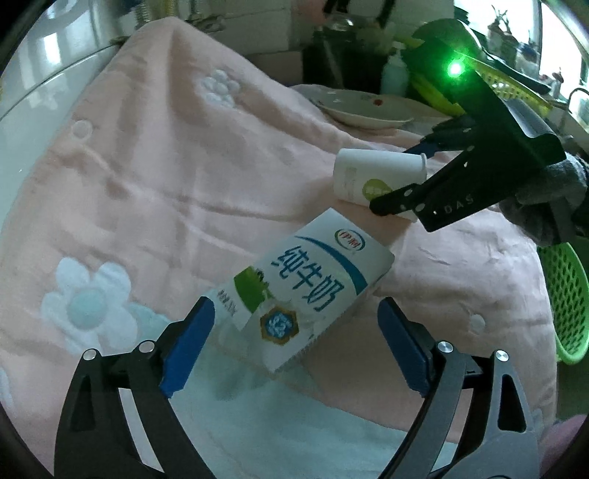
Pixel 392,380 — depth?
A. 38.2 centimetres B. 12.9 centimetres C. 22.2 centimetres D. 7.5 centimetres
B
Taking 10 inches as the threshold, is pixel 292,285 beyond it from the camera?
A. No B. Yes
A
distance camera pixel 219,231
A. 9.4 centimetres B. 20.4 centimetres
B
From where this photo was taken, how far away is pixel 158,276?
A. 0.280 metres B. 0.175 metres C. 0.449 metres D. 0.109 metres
B
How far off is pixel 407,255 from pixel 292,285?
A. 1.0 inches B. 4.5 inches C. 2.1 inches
B
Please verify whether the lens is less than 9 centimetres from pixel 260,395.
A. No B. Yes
A
